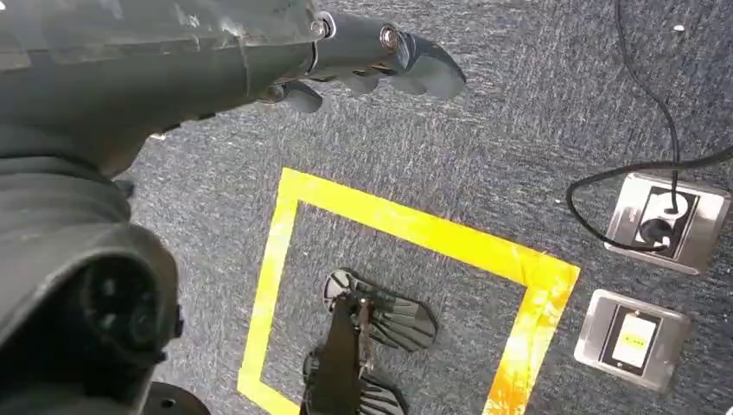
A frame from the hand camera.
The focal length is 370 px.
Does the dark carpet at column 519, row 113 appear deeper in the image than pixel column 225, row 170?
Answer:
no
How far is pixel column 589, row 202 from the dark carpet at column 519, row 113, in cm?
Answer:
It comes to 12.2 centimeters.
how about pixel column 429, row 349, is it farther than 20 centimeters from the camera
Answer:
yes
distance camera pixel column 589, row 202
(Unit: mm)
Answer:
392 millimeters, roughly.
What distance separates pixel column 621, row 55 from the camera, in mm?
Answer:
I'd estimate 372 millimeters.
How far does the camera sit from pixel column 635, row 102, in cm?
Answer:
Depth: 36.9 centimeters.
